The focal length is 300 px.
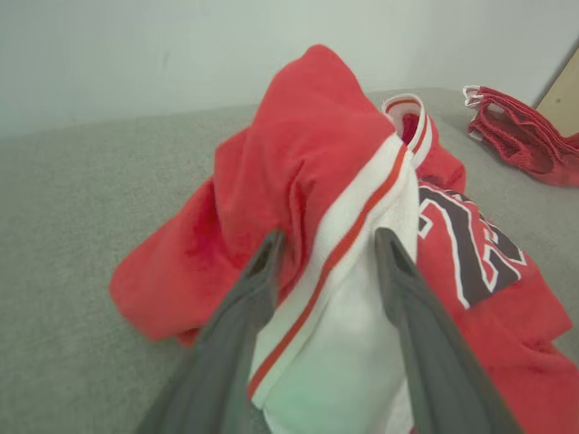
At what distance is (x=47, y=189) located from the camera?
20.4cm

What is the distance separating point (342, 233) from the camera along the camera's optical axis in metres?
0.10

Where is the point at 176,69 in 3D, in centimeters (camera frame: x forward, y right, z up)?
(42.1, -15.2, 20.2)

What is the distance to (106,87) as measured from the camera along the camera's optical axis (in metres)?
0.40

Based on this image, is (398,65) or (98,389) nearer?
(98,389)

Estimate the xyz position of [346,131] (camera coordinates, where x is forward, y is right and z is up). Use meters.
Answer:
(0.116, 0.023, 0.035)

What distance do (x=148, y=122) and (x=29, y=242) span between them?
15.4 cm

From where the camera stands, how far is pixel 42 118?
38.8cm

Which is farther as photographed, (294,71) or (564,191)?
(564,191)

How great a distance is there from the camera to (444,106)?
44.4 cm

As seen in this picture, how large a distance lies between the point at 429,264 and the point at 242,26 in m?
0.44

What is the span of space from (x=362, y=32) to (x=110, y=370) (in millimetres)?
582

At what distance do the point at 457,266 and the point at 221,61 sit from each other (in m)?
0.44

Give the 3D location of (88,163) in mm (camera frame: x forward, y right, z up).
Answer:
(229, -145, 39)

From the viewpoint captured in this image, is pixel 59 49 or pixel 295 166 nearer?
pixel 295 166

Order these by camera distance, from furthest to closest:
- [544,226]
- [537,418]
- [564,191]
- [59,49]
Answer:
[59,49] > [564,191] > [544,226] > [537,418]

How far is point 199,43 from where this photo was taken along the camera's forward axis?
413 millimetres

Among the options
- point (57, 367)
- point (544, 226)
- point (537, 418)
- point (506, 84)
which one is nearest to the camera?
point (537, 418)

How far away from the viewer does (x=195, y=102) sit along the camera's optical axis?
1.515 feet

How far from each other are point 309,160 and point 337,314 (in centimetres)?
5.6

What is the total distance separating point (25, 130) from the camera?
38.6 centimetres

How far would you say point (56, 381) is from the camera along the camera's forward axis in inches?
4.98
